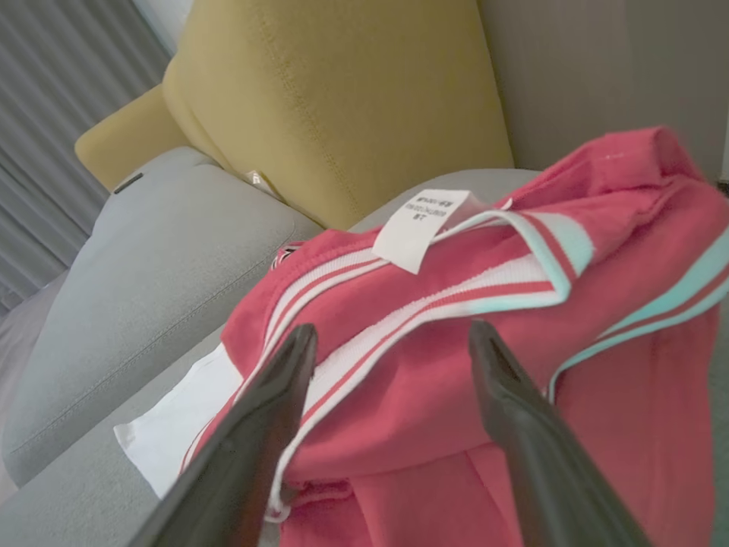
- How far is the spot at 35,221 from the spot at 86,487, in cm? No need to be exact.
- approx 364 cm
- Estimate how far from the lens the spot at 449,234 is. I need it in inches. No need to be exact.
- That's 5 in.
